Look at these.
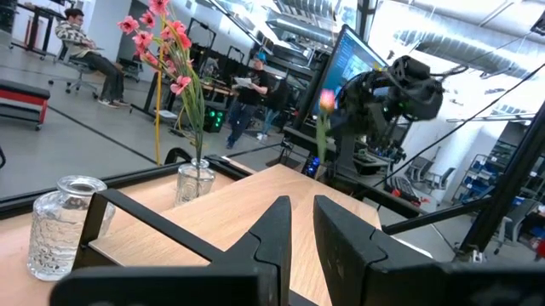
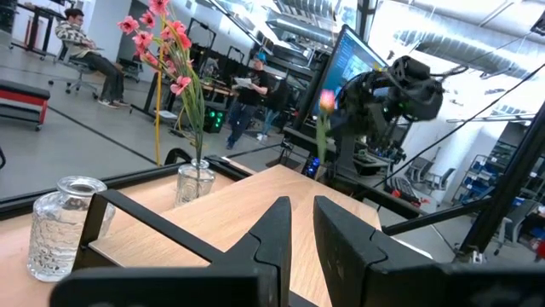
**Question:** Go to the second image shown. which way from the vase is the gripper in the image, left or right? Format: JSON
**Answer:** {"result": "right"}

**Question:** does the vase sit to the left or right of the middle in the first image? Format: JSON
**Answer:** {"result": "left"}

